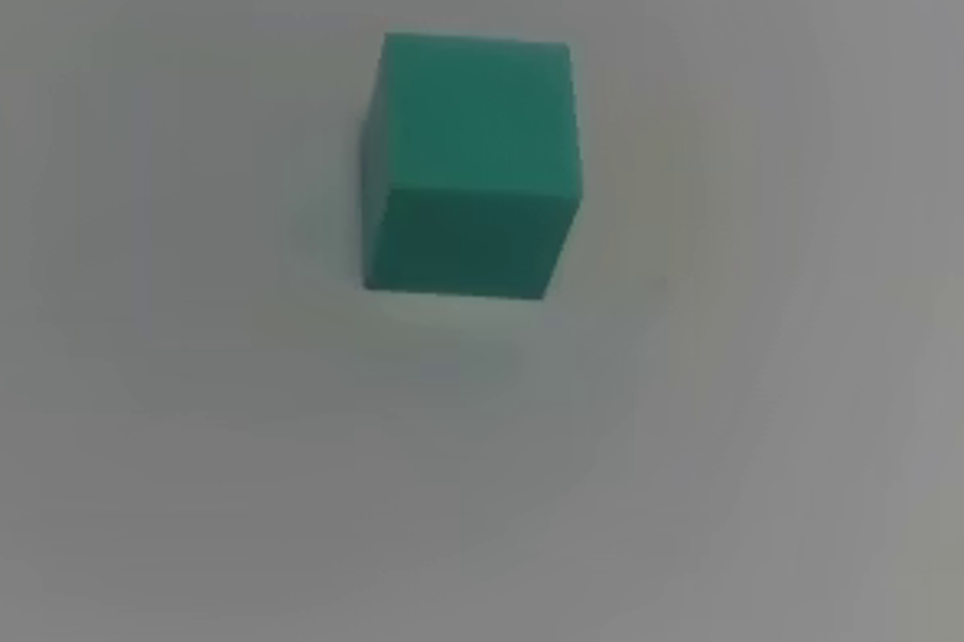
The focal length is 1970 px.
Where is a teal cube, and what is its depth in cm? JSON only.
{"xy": [470, 167], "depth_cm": 39.2}
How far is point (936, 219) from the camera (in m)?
0.452
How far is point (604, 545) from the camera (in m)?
0.391
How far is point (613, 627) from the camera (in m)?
0.381
